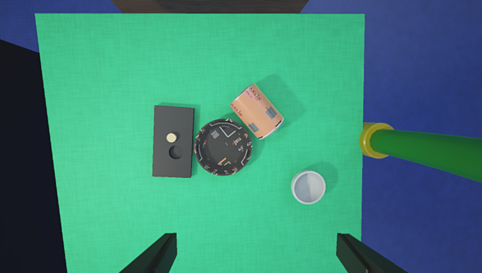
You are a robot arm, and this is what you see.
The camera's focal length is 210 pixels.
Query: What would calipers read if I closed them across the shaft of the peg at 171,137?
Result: Roughly 20 mm
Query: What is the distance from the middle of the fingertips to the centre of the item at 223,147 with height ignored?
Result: Roughly 25 mm
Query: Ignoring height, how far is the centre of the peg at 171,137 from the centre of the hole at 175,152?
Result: Roughly 35 mm
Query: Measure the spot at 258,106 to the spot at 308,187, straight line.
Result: Roughly 259 mm
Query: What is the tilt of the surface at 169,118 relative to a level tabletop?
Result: Roughly 0°
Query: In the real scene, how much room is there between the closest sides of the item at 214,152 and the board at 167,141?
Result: Roughly 14 mm
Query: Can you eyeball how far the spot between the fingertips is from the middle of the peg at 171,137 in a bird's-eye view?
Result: Roughly 143 mm
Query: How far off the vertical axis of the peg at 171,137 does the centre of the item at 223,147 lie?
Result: Roughly 119 mm
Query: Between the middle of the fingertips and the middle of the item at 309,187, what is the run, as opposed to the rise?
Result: Roughly 199 mm
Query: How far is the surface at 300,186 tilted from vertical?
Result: Roughly 90°
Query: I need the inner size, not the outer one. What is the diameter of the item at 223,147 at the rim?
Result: Roughly 124 mm
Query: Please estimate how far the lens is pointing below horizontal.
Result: Roughly 83°
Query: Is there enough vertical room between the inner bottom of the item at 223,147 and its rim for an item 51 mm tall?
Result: No
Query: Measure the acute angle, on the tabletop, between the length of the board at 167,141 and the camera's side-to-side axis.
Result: Roughly 86°
